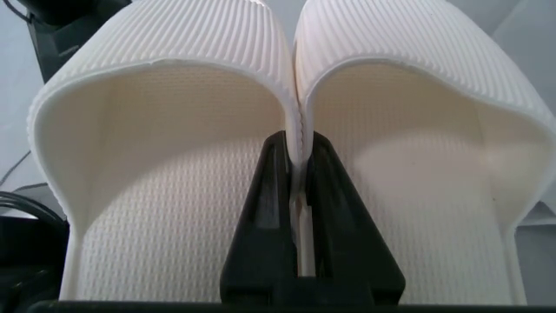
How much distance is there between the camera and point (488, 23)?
0.523 metres

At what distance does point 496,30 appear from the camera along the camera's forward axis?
51.7 cm

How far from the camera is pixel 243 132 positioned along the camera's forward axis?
177mm

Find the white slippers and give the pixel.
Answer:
[175, 174]

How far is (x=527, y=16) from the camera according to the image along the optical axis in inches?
19.83

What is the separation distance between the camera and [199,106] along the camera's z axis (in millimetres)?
179

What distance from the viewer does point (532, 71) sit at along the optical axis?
47.7 centimetres
